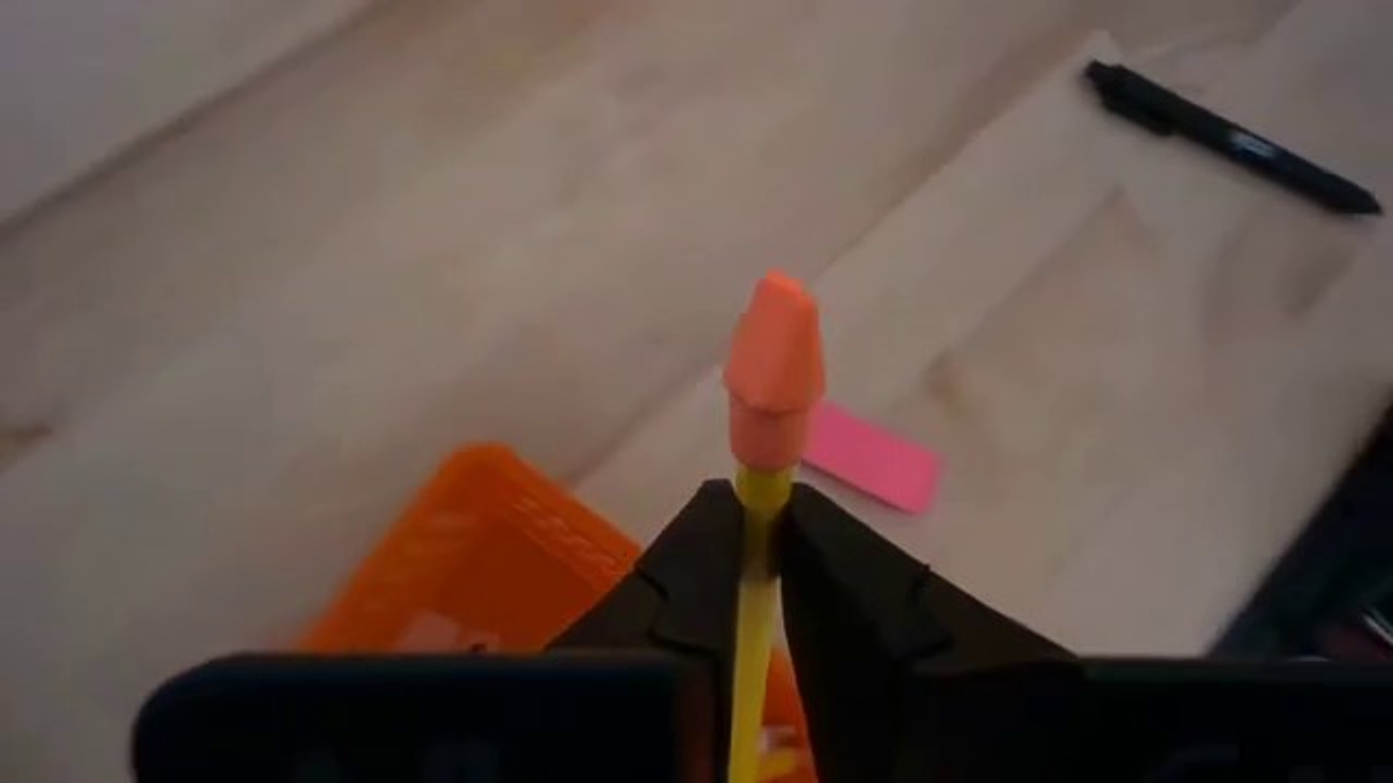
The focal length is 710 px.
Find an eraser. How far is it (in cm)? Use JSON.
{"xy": [893, 468], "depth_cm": 23.9}
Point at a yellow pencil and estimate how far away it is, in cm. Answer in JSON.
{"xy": [775, 349], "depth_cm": 8.9}
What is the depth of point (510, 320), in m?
0.204
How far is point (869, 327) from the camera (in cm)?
24.2
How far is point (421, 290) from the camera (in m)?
0.196
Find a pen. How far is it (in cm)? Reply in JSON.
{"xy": [1135, 96], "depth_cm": 28.0}
